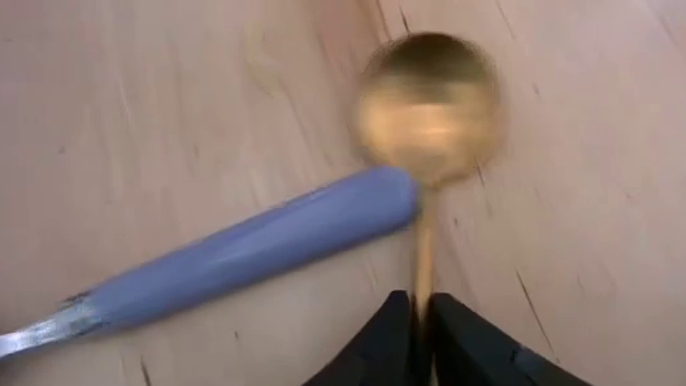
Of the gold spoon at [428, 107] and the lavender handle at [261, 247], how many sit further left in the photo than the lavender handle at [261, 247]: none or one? None.
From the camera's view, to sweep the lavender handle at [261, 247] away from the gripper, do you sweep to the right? No.
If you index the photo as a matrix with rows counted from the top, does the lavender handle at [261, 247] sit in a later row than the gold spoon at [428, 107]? Yes.
